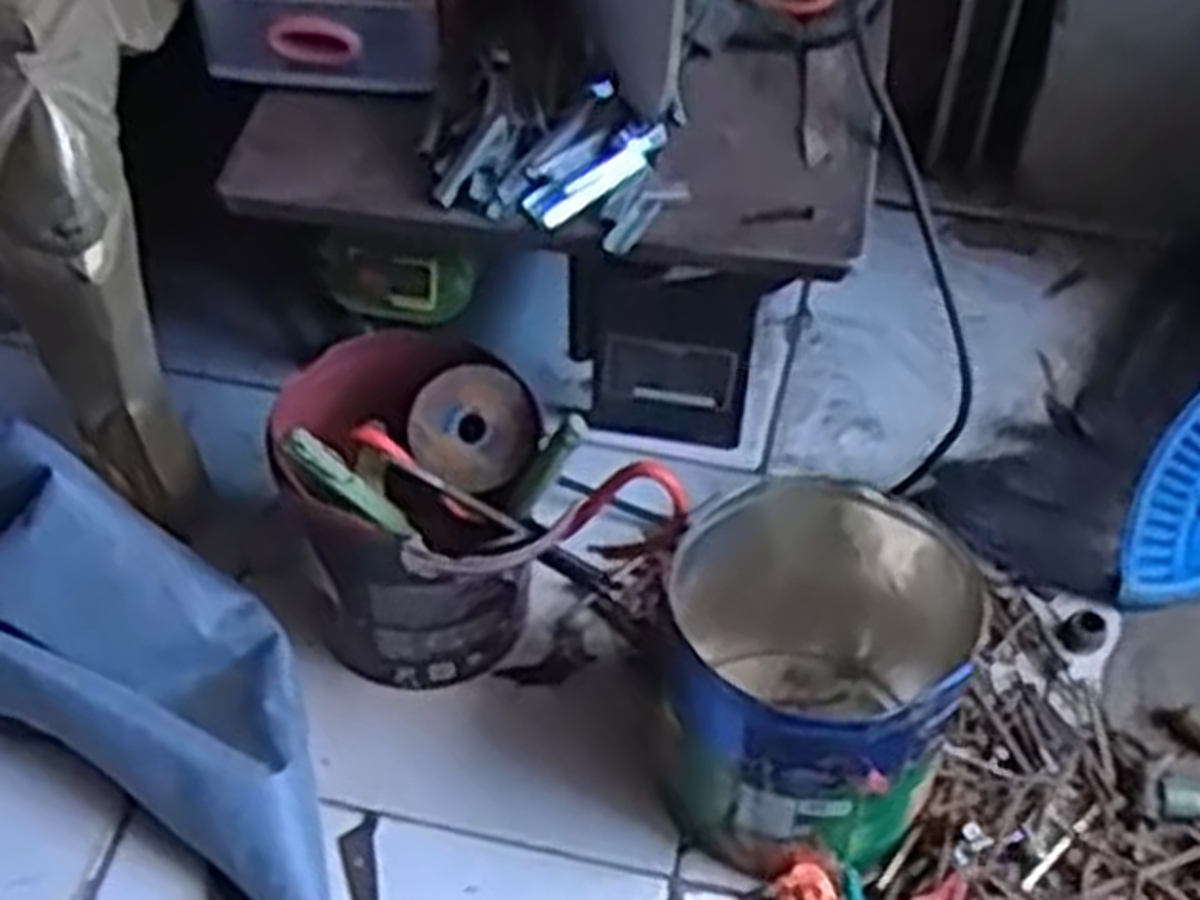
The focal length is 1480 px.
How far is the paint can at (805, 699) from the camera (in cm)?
75.4
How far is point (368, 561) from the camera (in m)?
0.754
